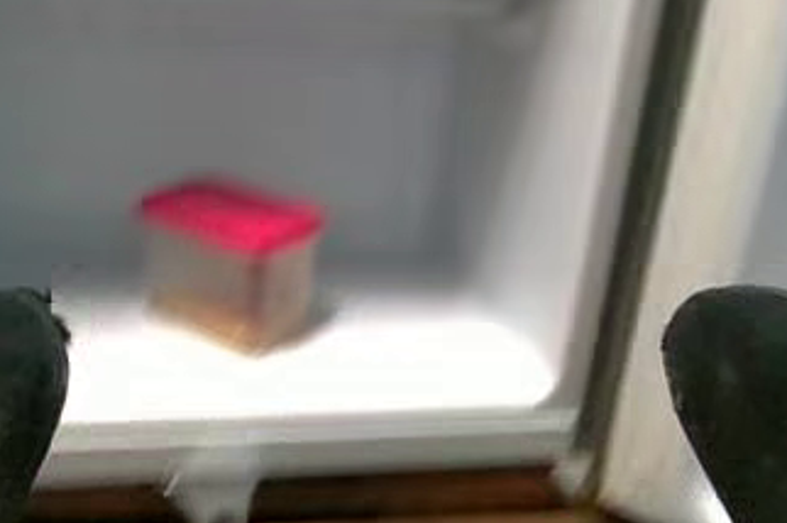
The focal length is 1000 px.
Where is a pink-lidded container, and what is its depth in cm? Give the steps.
Position in the image: (228, 248)
Endpoints: (148, 254), (313, 275)
Span in pixels = √((313 − 148)² + (275 − 254)²) = 166 px
Actual span ≈ 8.7 cm
Depth = focal length × actual span / span in pixels = 1000 × 8.7 / 166 = 52.4 cm
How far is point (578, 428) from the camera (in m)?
0.485
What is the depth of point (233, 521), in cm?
44.7
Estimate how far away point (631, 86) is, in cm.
42.3
